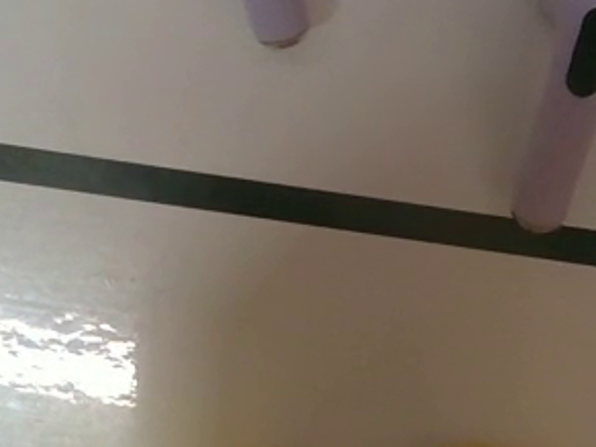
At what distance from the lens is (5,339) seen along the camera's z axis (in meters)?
0.093

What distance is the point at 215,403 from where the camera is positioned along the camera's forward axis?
9.3 cm

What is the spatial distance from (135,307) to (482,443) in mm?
42

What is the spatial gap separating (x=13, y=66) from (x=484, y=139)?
0.161ft

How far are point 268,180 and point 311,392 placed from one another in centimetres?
2.5

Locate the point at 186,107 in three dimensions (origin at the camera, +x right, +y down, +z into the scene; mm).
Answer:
(-11, -12, 84)

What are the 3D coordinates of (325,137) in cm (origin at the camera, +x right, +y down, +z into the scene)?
(0.3, -0.9, 8.4)

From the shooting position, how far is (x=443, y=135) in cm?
8.3

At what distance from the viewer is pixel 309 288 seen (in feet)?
0.290

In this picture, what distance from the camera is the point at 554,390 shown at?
0.295 feet

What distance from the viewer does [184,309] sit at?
9.0 cm

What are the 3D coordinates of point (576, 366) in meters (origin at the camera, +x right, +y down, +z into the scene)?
(0.031, 0.016, 0.089)

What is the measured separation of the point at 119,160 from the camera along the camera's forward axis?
0.282ft

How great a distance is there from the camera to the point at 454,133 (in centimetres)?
8.3

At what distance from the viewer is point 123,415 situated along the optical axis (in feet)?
0.309

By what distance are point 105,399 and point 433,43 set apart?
0.177ft
